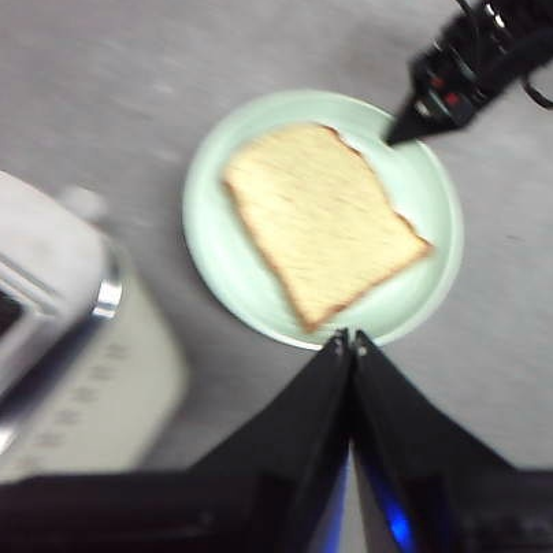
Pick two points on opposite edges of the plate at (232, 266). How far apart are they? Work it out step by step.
True size ≈ 23.0 cm
Edges: (184, 219), (461, 219)
Size in pixels = 461 - 184 = 277 px
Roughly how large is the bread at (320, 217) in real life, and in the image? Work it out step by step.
True size ≈ 15.8 cm
Edges: (265, 135), (368, 288)
Size in pixels = sqrt((368 - 265)^2 + (288 - 135)^2) = 184 px
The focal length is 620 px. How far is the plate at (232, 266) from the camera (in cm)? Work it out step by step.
Distance = focal length * true size / size in pixels = 620 * 23.0 / 277 = 51.5 cm
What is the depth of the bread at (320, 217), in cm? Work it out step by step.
Distance = focal length * true size / size in pixels = 620 * 15.8 / 184 = 53.2 cm
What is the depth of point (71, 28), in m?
0.665
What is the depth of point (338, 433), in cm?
10.5
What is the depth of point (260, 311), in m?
0.480
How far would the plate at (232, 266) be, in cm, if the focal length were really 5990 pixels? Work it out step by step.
Distance = focal length * true size / size in pixels = 5990 * 23.0 / 277 = 497.4 cm
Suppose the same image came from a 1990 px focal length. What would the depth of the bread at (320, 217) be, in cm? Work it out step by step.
Distance = focal length * true size / size in pixels = 1990 * 15.8 / 184 = 170.9 cm
